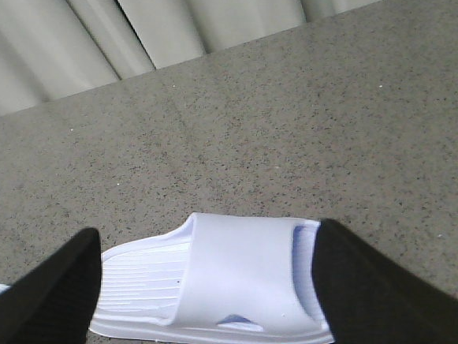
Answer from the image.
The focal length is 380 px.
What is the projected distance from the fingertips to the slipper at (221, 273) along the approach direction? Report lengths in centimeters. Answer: About 12 cm along the axis.
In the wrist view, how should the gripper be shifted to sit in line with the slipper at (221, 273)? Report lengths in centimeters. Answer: That's 1 cm right and 11 cm down.
